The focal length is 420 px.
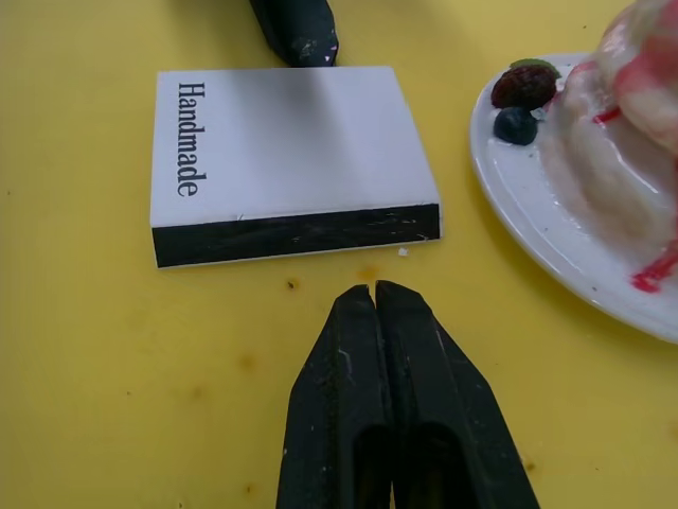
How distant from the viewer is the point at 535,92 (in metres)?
0.135

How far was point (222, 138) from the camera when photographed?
5.12 inches

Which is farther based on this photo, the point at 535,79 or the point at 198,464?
the point at 535,79

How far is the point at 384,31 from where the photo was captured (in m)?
0.181

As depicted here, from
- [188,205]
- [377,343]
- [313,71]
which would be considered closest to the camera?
[377,343]

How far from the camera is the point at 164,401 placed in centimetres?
9.8

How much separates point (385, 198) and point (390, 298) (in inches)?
1.96

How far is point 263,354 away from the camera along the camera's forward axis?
10.6 centimetres

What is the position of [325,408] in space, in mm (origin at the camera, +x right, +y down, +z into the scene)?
(-2, 23, 63)

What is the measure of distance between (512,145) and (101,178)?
0.130 metres

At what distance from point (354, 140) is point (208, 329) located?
0.247ft

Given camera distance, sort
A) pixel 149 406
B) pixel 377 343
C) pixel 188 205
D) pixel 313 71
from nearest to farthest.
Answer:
pixel 377 343 → pixel 149 406 → pixel 188 205 → pixel 313 71

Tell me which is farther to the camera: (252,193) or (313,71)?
(313,71)

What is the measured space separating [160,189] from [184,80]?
0.048 metres

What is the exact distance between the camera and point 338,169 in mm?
130

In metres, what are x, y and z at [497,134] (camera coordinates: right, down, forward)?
(0.052, -0.041, 0.137)

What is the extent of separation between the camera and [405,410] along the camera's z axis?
0.204ft

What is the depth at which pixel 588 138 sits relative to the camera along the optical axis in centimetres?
11.5

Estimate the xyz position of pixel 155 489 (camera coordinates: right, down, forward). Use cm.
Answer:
(-4.0, 5.0, 8.9)

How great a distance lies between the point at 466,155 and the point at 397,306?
0.089m

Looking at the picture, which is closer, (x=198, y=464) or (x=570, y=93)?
(x=198, y=464)

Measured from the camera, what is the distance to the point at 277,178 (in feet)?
0.411

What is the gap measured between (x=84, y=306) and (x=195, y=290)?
0.028m
